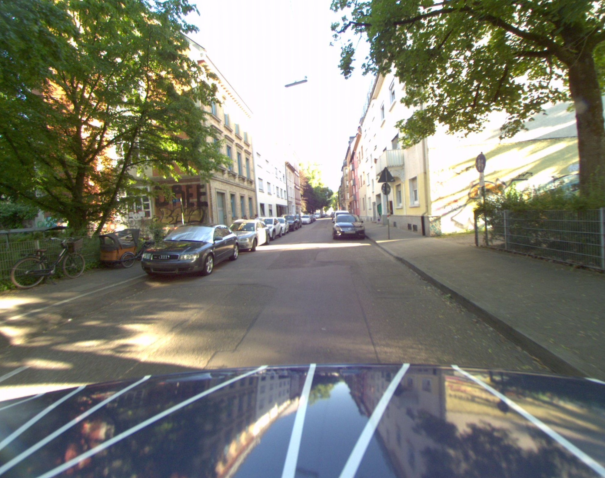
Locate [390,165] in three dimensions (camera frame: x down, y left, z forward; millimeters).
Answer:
(-4366, -5246, 16011)

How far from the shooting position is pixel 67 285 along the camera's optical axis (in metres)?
7.80

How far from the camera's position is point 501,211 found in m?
7.15

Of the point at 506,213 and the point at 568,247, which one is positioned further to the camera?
the point at 506,213

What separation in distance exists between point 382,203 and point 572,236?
19090 millimetres

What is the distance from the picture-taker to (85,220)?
11921 millimetres

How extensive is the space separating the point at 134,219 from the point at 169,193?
4.49m

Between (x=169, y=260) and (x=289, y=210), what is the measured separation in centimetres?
4117

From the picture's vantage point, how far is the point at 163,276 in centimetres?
717

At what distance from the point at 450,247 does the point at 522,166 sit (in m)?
5.34

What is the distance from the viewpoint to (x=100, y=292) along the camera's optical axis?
7053 millimetres

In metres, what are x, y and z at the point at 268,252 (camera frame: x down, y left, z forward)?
(0.60, 1.56, 13.13)

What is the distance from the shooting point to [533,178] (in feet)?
37.3

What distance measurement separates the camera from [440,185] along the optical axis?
11883 mm

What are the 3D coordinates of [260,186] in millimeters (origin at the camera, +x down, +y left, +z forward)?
(-5742, 4470, 30084)

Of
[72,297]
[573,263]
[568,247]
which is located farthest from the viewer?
[72,297]

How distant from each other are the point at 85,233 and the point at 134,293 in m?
7.03

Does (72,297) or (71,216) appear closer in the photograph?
(72,297)

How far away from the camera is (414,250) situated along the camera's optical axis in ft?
34.4

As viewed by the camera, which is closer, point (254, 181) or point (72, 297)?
point (72, 297)

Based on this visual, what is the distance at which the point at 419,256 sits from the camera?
368 inches

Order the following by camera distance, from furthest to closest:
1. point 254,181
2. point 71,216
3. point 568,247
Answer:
point 254,181 → point 71,216 → point 568,247

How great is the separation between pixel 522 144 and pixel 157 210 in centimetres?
1973
